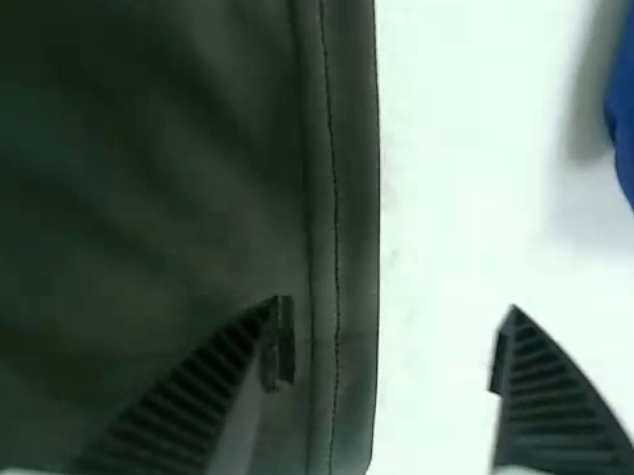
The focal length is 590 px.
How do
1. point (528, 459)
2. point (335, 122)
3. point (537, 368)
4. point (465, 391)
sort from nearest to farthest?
point (528, 459), point (537, 368), point (335, 122), point (465, 391)

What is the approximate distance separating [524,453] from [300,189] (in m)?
0.092

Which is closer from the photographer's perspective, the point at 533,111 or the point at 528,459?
the point at 528,459

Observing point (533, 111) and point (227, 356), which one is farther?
point (533, 111)

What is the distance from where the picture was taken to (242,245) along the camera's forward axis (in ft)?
0.536

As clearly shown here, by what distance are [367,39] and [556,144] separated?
57mm

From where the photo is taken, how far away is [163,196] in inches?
6.34

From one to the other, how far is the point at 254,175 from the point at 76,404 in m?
0.091

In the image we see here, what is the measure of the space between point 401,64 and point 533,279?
0.071 meters

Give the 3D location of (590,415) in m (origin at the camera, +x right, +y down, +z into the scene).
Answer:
(0.041, 0.027, 0.089)

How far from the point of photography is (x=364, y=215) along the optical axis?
160 millimetres

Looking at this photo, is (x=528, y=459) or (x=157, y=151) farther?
(x=157, y=151)

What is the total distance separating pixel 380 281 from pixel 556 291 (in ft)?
0.163

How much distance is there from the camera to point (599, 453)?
8.2cm

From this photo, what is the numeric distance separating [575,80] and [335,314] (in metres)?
0.089

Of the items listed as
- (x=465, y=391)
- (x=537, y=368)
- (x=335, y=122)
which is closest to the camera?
(x=537, y=368)

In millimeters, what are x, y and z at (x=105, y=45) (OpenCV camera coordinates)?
(-53, -49, 150)

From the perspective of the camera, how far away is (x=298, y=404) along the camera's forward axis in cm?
18.0

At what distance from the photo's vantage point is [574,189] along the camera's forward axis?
15.9 cm

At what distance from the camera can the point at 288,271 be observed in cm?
16.5

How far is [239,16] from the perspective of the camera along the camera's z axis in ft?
0.476

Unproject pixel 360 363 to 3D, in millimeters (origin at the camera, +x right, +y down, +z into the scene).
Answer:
(13, 37, 175)

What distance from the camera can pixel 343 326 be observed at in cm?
17.0
